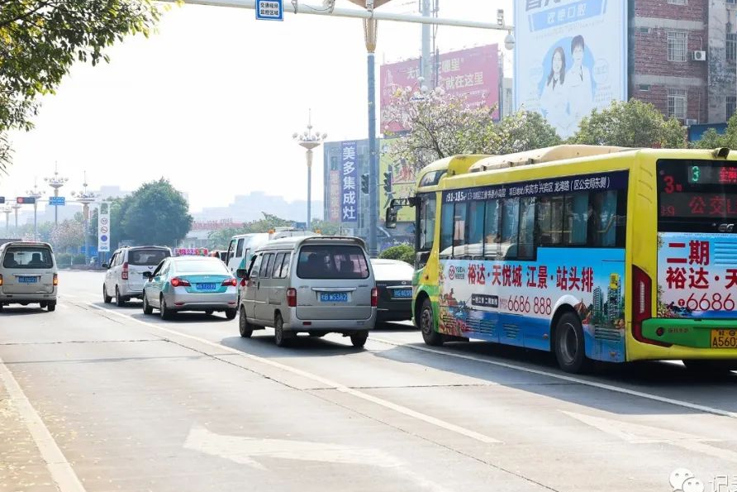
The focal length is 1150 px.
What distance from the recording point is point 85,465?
29.2ft

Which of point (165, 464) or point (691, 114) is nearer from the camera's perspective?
point (165, 464)

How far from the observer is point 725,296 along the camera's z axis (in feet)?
45.7

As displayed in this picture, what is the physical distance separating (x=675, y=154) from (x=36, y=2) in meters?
8.51

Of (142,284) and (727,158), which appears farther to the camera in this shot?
(142,284)

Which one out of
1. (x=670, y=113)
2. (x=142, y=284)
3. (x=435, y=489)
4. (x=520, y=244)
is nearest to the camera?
(x=435, y=489)

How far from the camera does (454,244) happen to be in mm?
19395

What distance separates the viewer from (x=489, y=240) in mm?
17998

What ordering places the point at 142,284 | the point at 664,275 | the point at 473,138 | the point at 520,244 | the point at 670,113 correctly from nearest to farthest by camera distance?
1. the point at 664,275
2. the point at 520,244
3. the point at 142,284
4. the point at 473,138
5. the point at 670,113

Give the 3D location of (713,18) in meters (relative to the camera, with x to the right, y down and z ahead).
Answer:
(21.32, -14.04, 70.37)

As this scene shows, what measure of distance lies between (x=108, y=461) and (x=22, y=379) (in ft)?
20.7

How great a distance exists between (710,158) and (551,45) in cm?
6162

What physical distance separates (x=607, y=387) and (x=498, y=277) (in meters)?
3.91

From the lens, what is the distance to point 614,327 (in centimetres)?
1415

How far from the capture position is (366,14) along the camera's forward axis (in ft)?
80.4

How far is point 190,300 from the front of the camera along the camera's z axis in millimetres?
28103

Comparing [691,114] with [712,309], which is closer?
[712,309]

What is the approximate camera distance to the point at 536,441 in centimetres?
980

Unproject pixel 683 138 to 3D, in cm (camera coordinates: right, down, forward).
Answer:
(1540, -525, 5577)

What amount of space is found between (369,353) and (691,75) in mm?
56621

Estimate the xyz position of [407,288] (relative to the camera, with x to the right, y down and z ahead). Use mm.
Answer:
(881, 945, 25715)

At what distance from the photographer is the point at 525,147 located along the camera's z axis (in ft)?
193

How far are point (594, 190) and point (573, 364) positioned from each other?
2334 millimetres
